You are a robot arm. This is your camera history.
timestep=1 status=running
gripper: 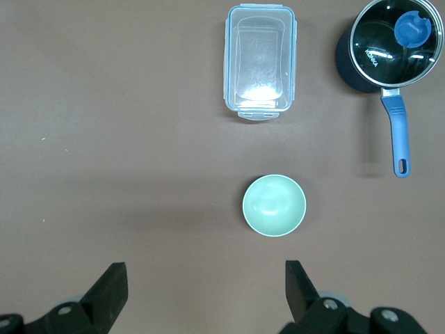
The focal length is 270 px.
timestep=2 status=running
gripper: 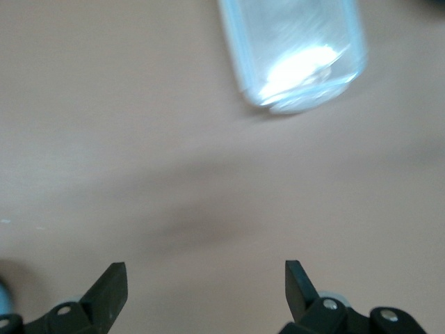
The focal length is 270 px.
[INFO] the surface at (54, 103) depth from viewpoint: 40 centimeters.
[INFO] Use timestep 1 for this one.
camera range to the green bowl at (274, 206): 61 centimeters.
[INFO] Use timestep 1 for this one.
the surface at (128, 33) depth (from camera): 59 centimeters.
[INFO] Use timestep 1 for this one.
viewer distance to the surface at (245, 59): 54 centimeters.
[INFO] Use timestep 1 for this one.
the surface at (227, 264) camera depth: 63 centimeters.
